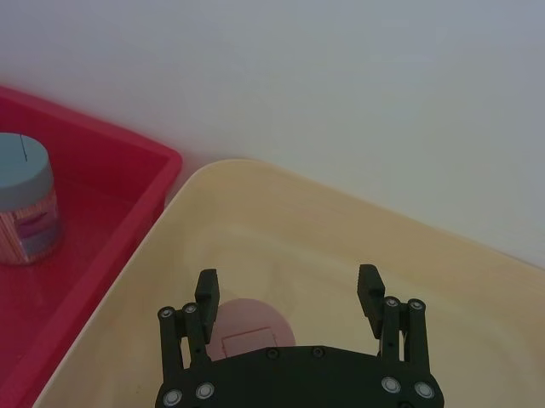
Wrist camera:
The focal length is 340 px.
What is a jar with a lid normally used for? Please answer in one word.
Storage
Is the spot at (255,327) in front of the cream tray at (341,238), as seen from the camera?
Yes.
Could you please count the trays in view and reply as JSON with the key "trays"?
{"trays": 2}
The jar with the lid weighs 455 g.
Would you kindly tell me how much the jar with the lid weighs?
The jar with the lid weighs 455 g.
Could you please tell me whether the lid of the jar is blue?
Yes, it is blue.
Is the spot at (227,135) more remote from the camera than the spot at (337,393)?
Yes.
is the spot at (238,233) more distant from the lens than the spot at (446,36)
Yes.
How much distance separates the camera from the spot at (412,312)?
14.1 centimetres.
